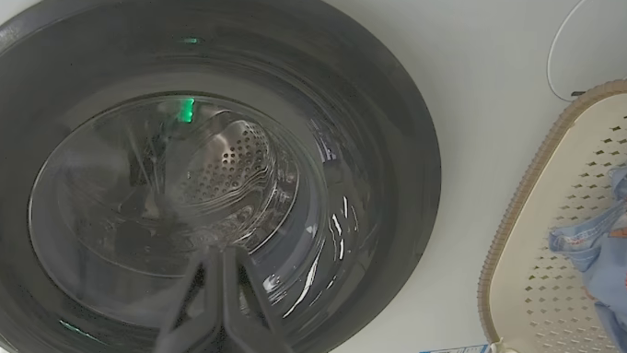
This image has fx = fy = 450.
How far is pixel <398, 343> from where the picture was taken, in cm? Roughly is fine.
Maybe 63 centimetres.
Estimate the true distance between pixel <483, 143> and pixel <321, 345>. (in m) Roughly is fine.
Roughly 0.28 metres.
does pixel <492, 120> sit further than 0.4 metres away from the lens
Yes
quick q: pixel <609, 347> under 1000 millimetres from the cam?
Yes
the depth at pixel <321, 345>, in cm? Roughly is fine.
The depth is 54 centimetres.
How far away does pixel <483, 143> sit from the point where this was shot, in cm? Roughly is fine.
Its depth is about 50 centimetres.
